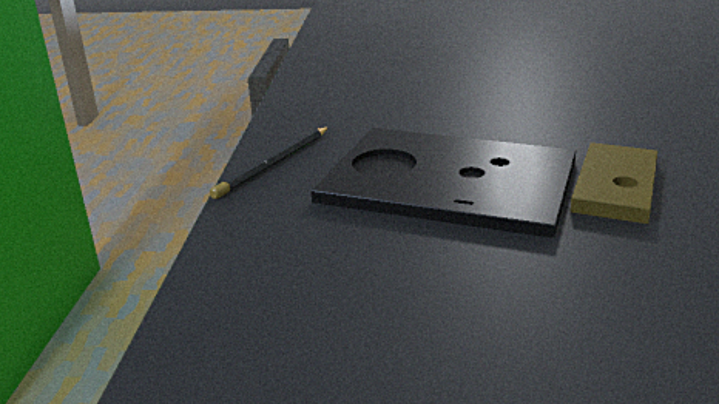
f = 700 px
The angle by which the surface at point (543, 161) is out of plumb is 90 deg.
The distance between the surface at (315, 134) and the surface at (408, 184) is 112mm.
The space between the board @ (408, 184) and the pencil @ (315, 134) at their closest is 36mm.
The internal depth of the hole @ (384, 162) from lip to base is 5mm.
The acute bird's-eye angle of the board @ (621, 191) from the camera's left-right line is 66 deg.
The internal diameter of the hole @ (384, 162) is 43mm.
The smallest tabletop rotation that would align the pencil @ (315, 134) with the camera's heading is 35 deg.
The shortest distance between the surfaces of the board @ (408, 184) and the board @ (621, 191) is 5mm.
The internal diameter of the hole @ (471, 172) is 17mm.
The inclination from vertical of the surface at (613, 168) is 89 deg.
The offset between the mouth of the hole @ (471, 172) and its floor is 4mm.
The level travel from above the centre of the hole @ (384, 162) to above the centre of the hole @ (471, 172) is 59mm.
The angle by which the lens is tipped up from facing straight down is 62 deg.
